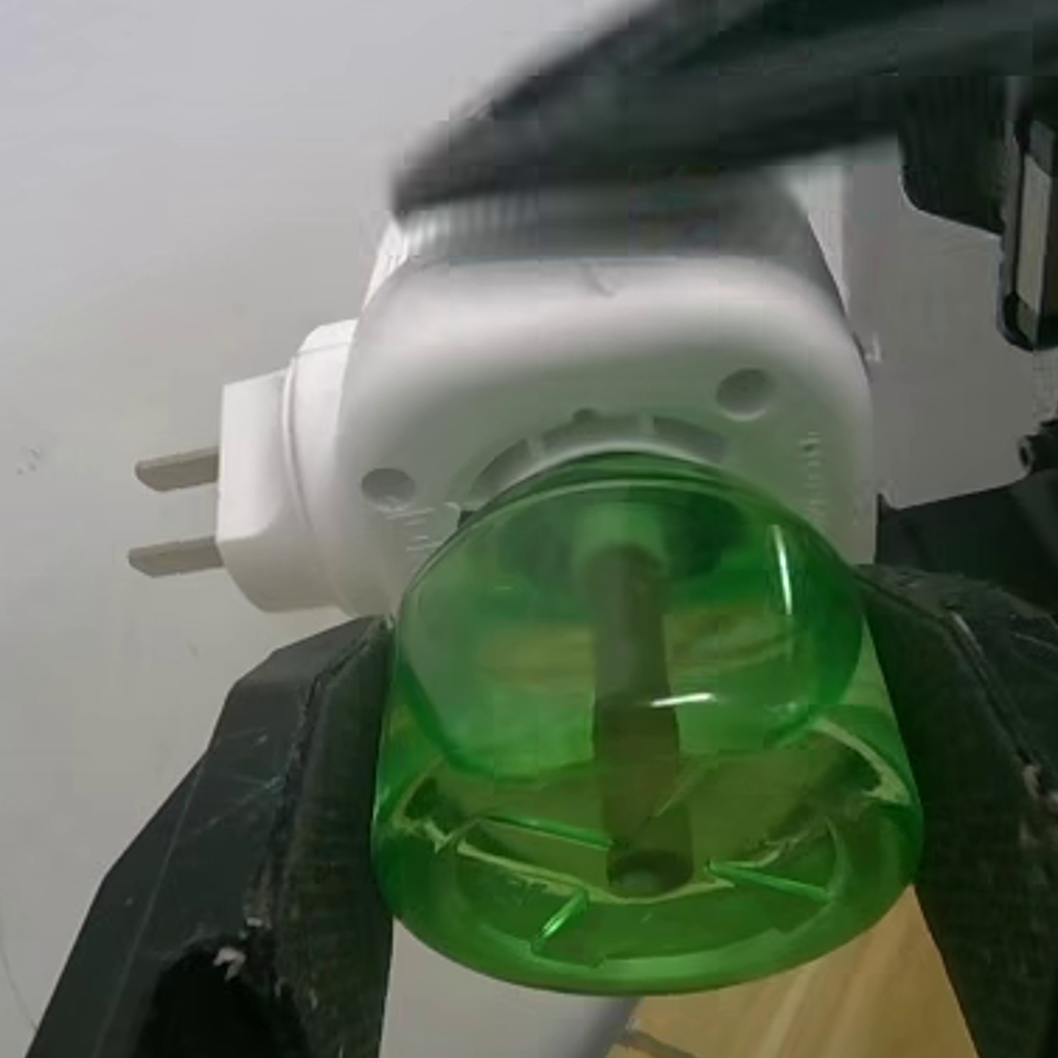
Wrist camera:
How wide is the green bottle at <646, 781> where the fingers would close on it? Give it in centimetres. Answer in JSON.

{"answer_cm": 4.0}

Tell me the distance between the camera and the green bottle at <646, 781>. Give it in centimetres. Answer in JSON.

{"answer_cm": 8.6}

